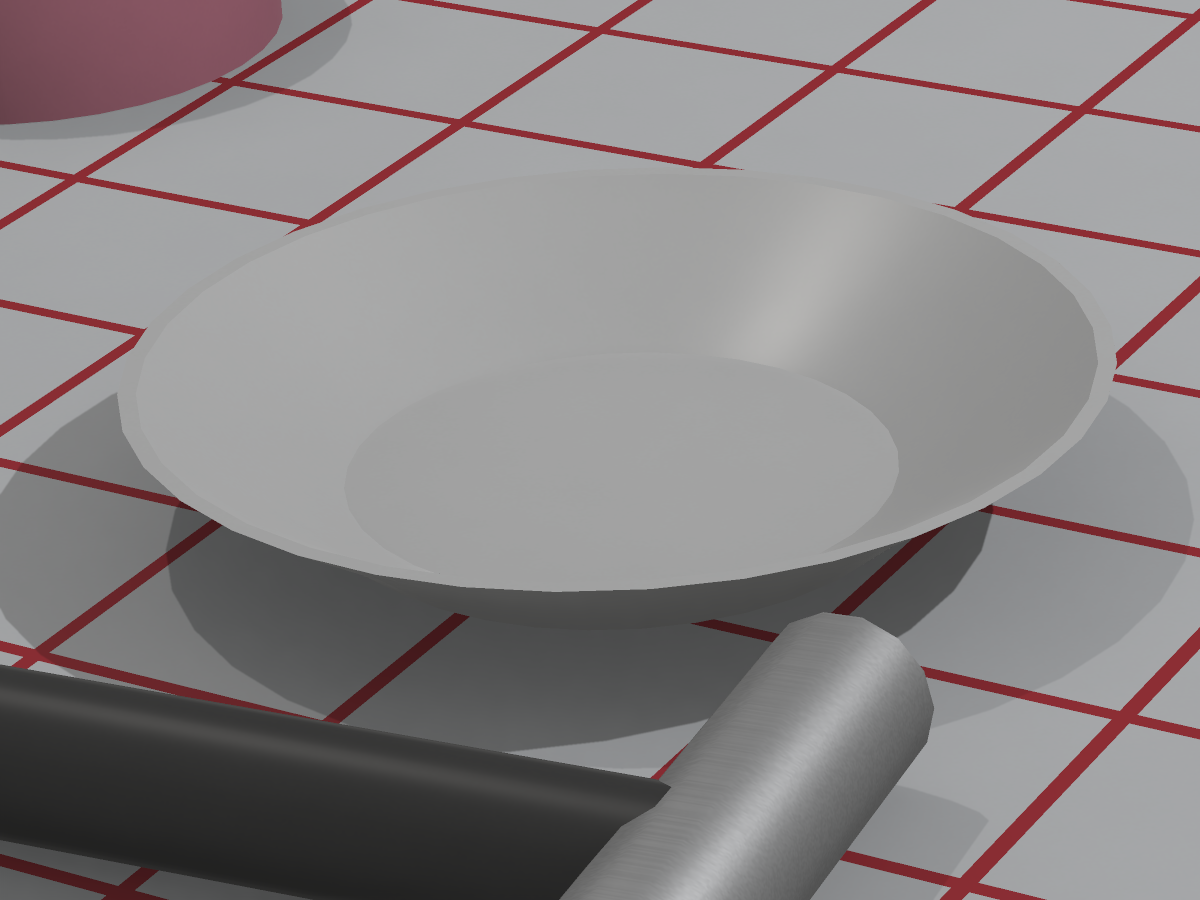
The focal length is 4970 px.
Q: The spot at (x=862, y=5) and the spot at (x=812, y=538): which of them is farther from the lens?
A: spot at (x=862, y=5)
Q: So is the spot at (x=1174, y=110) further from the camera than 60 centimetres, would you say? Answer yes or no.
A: yes
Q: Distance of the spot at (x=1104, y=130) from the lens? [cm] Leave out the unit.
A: 94.3
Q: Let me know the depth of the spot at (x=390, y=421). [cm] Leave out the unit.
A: 83.3
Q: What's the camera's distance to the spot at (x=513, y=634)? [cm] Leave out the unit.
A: 77.1
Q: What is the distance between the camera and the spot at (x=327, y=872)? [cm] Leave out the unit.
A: 68.6
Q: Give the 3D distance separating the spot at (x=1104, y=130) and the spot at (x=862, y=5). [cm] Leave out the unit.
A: 8.4
